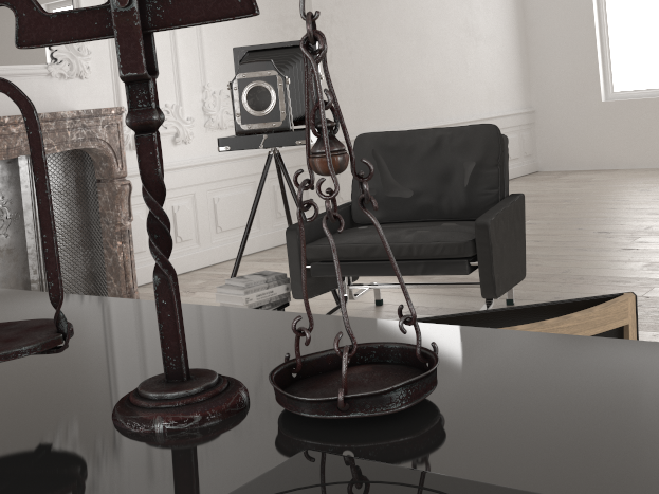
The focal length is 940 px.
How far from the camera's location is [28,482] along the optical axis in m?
0.78

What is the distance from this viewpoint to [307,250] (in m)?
4.40

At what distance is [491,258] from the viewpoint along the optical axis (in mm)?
4097

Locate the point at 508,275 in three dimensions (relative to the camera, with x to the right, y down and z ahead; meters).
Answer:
(0.82, 0.13, 4.39)

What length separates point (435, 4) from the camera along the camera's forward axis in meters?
9.81

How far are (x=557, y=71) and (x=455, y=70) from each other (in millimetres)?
1990

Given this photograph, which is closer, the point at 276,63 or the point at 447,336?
the point at 447,336

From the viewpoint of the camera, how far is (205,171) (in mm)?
6990

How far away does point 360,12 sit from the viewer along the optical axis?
8662 millimetres

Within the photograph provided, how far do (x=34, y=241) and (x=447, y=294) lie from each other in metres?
2.60

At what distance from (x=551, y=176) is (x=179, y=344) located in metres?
10.7

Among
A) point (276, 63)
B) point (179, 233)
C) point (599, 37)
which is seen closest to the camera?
point (276, 63)

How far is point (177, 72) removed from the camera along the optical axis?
6.73 metres

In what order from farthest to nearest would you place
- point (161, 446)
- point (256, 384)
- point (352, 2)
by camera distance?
point (352, 2) → point (256, 384) → point (161, 446)

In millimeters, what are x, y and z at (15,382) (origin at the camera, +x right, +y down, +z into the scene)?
(-354, 151, 1071)

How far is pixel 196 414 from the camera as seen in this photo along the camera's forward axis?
0.87 meters

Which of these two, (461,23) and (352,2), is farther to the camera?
(461,23)

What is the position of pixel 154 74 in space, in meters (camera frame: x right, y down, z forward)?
(-0.17, -0.17, 0.89)

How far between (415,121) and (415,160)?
4.64 metres

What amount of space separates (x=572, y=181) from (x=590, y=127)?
129 cm

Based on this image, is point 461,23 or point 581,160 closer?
point 461,23

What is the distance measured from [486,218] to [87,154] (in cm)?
281

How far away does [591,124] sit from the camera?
37.4ft
